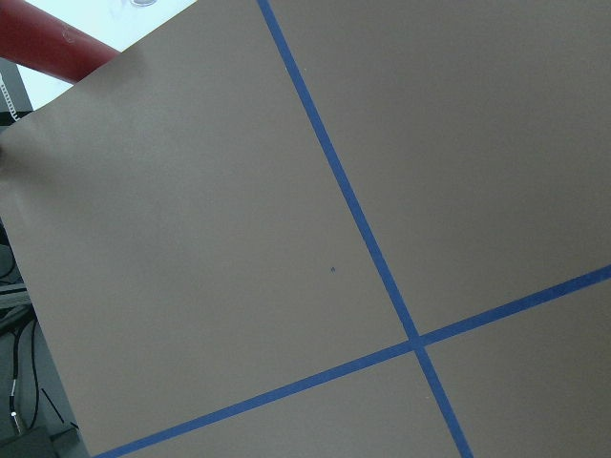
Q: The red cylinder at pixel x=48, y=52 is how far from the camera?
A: 0.458 m
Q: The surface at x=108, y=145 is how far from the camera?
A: 0.496 m
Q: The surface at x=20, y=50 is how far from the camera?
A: 0.433 m
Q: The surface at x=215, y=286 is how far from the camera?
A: 0.463 m
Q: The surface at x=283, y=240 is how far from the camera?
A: 0.441 m
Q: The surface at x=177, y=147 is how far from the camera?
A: 0.472 m
